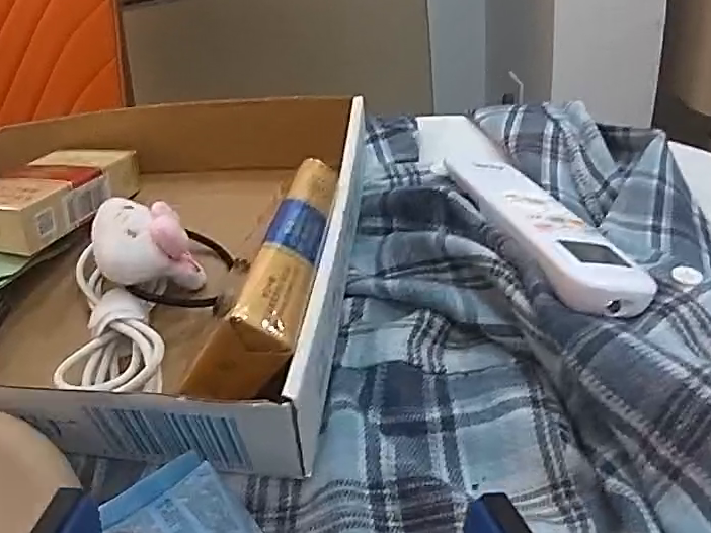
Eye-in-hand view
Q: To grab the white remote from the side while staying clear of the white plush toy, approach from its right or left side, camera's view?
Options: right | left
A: right
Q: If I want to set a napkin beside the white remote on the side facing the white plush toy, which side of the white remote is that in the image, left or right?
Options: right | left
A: left
